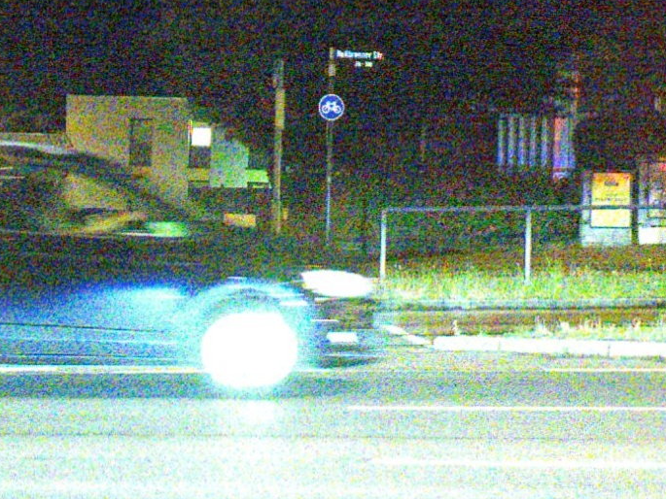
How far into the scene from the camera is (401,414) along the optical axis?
2015 cm

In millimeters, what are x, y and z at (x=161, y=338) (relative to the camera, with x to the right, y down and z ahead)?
(-1077, 556, 20989)

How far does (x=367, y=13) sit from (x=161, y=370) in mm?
37586

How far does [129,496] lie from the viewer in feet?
50.9

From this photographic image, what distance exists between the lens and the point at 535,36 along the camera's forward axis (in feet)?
192

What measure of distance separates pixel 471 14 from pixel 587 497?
139ft

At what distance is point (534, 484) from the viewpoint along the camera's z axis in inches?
641

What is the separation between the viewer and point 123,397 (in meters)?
21.3

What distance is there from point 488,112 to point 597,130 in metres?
8.34

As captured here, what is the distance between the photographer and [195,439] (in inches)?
724

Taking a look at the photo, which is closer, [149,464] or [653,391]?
[149,464]

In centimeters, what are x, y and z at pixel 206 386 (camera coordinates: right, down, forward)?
(-79, 86, 2089)

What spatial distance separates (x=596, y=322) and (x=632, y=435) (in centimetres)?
1126

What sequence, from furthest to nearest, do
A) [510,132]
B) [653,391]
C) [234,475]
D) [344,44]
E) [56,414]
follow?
[510,132] > [344,44] > [653,391] > [56,414] > [234,475]

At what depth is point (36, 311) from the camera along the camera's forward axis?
20871 mm

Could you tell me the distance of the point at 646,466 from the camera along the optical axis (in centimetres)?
1719

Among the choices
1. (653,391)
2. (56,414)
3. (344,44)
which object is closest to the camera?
(56,414)

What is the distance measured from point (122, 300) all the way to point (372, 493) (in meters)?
5.33

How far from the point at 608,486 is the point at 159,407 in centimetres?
504

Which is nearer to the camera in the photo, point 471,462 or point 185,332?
point 471,462

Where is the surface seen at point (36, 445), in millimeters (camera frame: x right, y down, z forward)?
(-1596, 1049, 17936)

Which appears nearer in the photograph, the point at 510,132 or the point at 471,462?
the point at 471,462

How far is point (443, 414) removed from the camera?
2015 cm
